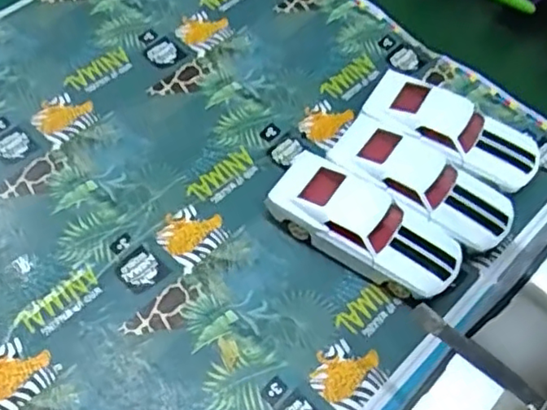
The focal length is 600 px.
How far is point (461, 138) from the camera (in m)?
0.42
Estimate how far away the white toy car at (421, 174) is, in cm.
42.0
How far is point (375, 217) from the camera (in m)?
0.38
